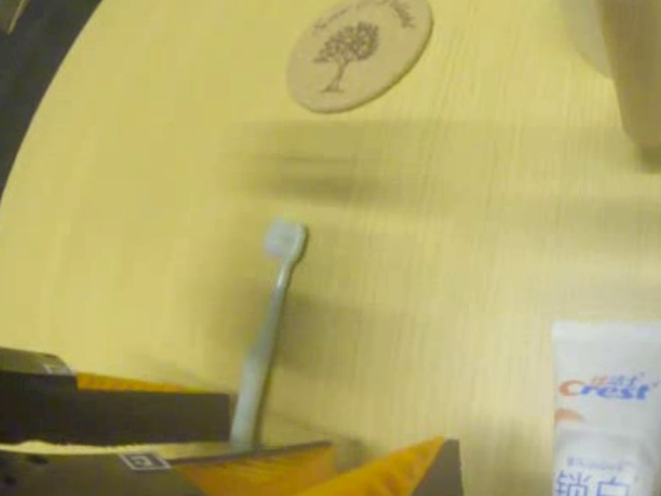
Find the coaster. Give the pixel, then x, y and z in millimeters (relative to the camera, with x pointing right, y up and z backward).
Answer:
(359, 45), at (8, 120, -272)

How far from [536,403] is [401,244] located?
0.091 metres

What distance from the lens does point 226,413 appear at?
25.3 cm

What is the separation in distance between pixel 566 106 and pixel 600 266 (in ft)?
0.260

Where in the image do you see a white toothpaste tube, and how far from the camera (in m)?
(603, 486), 0.133 m

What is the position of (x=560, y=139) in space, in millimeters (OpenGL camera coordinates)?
(90, 50, -195)

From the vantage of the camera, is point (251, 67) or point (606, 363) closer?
point (606, 363)

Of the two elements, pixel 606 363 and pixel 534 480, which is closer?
pixel 606 363

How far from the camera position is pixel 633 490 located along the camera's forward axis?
129 mm

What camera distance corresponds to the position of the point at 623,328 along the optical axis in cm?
15.4

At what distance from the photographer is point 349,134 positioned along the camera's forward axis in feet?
0.854

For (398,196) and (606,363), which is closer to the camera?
(606,363)

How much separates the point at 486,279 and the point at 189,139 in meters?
0.229

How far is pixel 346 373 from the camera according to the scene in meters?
0.226

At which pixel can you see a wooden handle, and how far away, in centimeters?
(640,40), 10.6 centimeters

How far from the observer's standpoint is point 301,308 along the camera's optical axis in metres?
0.248

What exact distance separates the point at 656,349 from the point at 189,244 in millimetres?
251

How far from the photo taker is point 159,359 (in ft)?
1.014

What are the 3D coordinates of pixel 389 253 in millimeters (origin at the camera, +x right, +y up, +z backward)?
(25, -2, -227)

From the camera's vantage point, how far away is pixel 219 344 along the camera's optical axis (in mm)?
275
